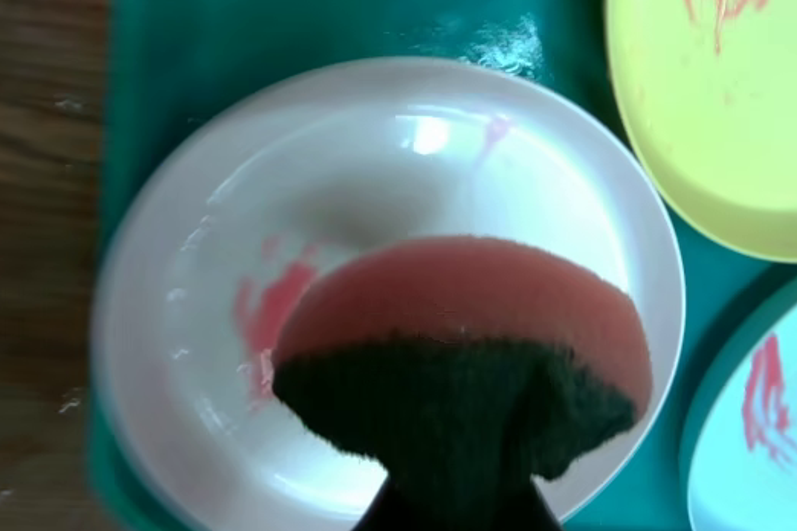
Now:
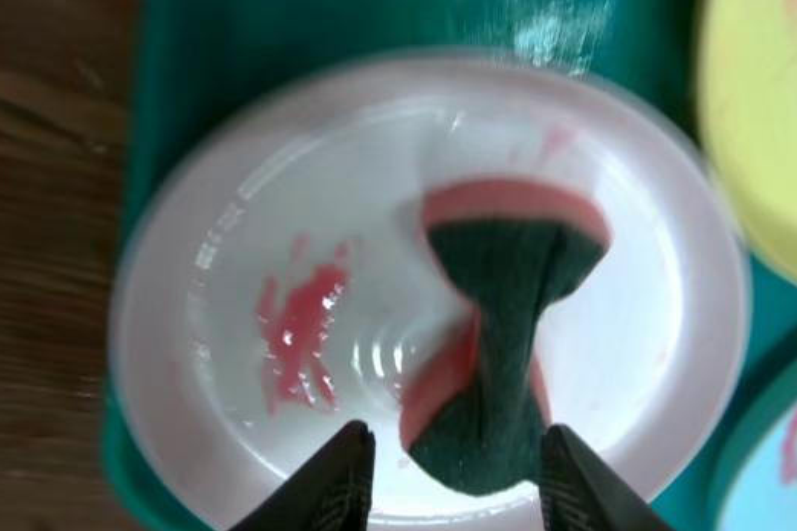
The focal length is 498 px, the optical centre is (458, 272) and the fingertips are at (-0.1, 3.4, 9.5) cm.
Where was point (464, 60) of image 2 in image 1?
[408, 62]
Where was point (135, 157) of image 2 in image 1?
[110, 172]
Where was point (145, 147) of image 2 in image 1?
[120, 161]
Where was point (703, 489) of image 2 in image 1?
[674, 446]
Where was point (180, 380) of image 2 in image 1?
[165, 382]
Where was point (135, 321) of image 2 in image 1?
[120, 323]
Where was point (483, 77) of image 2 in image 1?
[425, 78]
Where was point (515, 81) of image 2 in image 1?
[454, 81]
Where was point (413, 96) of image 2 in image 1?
[363, 101]
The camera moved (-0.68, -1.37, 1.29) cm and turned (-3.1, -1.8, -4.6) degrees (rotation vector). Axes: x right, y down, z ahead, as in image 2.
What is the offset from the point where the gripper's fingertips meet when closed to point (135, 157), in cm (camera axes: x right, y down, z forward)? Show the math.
Match in image 1: (110, 172)
Lens distortion: small
Without the rotation = (110, 172) rotated by (3.1, 1.8, 4.6) degrees = (138, 119)
Shift in y = 119 - 157 = -38 px
Pixels from centre = 119 - 272 = -153 px
Depth = (focal length × move down - pixels from centre × move ahead) / shift = (498 × (-1.37) - (-153) × 1.29) / (-38) = (-682.26 - (-197.37)) / (-38) = -484.89 / (-38) = 12.8 cm
Right of the camera = (x - centre x) × depth / focal length = (135 - 458) × 12.8 / 498 = -8.3 cm
Down from the camera = (y - centre y) × depth / focal length = (157 - 272) × 12.8 / 498 = -3.0 cm
From the fingertips = (right, down, depth) - fingertips = (-8.3, -3.0, 12.8) - (-0.1, 3.4, 9.5) = (-8.2, -6.4, 3.3) cm
If I closed now, would that point be between the fingertips? no
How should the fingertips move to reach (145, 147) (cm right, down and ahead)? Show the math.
Match in image 1: (120, 161)
Lens distortion: small
Without the rotation = (120, 161) rotated by (3.1, 1.8, 4.6) degrees = (148, 109)
Shift in y = 109 - 147 = -38 px
Pixels from centre = 109 - 272 = -163 px
Depth = (focal length × move down - pixels from centre × move ahead) / shift = (498 × (-1.37) - (-163) × 1.29) / (-38) = (-682.26 - (-210.27)) / (-38) = -471.99 / (-38) = 12.4 cm
Right of the camera = (x - centre x) × depth / focal length = (145 - 458) × 12.4 / 498 = -7.8 cm
Down from the camera = (y - centre y) × depth / focal length = (147 - 272) × 12.4 / 498 = -3.1 cm
From the fingertips = (right, down, depth) - fingertips = (-7.8, -3.1, 12.4) - (-0.1, 3.4, 9.5) = (-7.7, -6.5, 2.9) cm
If I closed now, would that point be between the fingertips? no
